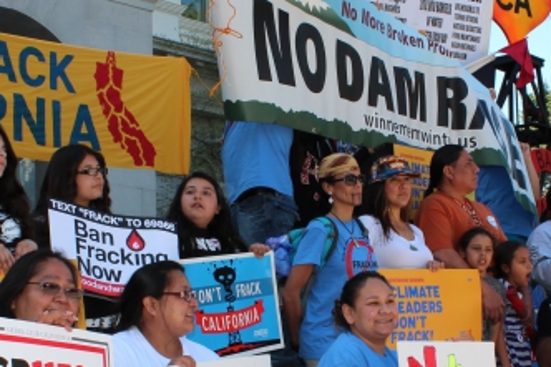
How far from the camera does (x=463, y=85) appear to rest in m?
9.69

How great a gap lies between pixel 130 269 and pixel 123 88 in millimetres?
2943

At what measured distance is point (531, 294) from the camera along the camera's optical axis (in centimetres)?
807

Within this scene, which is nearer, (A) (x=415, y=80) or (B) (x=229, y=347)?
(B) (x=229, y=347)

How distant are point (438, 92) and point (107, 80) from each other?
280 cm

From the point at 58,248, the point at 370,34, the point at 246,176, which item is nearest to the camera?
the point at 58,248

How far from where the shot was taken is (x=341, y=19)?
8.58 metres

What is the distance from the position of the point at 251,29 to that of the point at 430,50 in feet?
10.2

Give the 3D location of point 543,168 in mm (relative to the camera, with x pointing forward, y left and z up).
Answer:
(12694, -3063, 170)

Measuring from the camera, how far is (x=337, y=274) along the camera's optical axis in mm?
6491

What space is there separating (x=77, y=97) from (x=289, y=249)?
8.18 ft

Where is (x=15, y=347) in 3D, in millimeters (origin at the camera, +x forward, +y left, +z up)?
(3685, 861, -545)

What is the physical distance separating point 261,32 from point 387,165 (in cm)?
149

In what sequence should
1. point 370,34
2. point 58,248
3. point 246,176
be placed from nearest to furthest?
point 58,248, point 246,176, point 370,34

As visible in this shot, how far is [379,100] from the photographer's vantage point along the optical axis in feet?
28.9

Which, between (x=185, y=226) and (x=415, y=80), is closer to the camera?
(x=185, y=226)

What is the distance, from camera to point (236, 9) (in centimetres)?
758

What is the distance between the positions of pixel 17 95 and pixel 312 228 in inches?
110

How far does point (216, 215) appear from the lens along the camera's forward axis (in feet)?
21.7

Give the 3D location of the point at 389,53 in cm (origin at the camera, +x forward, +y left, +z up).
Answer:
(905, -92, 104)

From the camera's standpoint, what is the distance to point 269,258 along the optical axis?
648 cm

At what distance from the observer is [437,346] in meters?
4.92

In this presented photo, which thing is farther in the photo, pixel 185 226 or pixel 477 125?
pixel 477 125
